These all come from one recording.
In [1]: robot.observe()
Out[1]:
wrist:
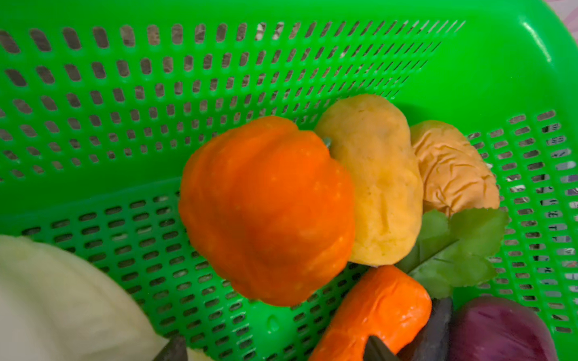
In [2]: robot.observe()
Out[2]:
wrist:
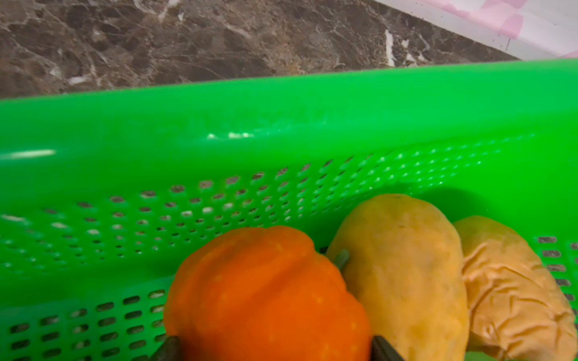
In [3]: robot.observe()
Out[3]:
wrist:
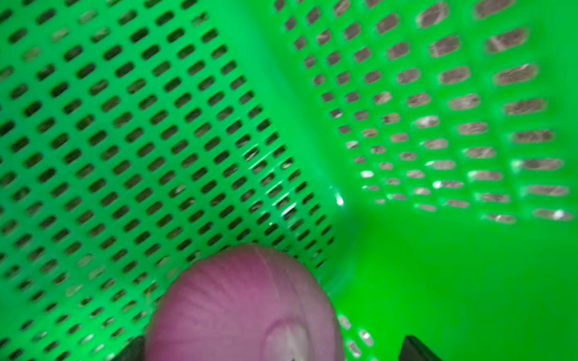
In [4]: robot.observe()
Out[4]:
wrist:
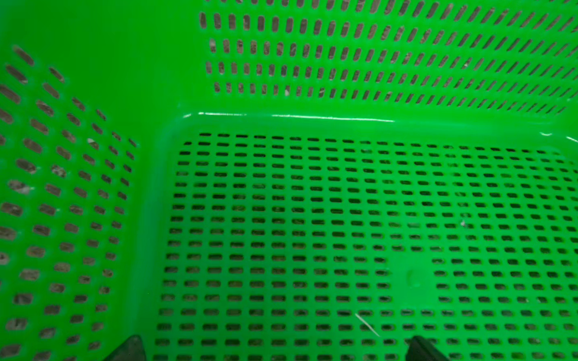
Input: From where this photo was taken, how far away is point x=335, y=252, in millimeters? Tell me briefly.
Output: Approximately 158 mm.
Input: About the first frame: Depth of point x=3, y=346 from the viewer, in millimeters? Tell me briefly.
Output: 69 mm, roughly.
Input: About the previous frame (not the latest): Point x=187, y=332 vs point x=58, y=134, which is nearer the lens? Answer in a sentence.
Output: Point x=187, y=332 is nearer the lens.
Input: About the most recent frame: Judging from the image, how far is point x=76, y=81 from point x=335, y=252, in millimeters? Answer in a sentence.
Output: It comes to 146 mm.
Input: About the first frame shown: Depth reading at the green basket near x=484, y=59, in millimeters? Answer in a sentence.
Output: The depth is 186 mm.
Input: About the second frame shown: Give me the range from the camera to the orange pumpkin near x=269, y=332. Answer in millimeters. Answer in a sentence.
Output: That's 73 mm.
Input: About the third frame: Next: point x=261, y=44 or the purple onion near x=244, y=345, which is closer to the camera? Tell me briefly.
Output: The purple onion near x=244, y=345, I think.
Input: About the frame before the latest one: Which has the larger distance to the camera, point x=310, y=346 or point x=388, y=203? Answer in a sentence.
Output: That's point x=388, y=203.
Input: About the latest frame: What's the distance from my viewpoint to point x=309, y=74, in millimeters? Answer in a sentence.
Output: I'd say 171 mm.
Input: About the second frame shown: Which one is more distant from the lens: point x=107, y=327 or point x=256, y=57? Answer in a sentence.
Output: Point x=256, y=57 lies farther out.
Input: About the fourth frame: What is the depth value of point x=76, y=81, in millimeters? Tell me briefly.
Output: Somewhere near 107 mm.
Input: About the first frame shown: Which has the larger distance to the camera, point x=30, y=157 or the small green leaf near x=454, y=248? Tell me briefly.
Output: the small green leaf near x=454, y=248
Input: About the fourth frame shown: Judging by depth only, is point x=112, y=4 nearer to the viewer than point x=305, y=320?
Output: Yes
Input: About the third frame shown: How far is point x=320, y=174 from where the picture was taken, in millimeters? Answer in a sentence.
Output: It's roughly 136 mm from the lens.
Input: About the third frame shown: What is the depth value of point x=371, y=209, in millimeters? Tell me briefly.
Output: Looks like 134 mm.
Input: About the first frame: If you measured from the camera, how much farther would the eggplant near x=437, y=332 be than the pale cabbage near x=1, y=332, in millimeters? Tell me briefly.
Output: 99 mm, approximately.
